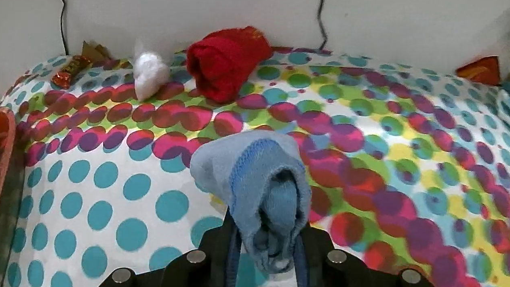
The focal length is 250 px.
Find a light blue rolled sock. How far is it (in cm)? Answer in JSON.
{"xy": [263, 191], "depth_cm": 7.9}
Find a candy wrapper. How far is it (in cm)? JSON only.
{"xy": [71, 70], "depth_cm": 26.6}
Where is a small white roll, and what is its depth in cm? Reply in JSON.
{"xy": [150, 74], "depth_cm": 21.6}
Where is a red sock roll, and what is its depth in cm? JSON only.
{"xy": [225, 66], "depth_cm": 20.3}
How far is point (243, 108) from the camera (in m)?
0.22
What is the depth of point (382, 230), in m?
0.15
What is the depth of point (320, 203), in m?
0.16
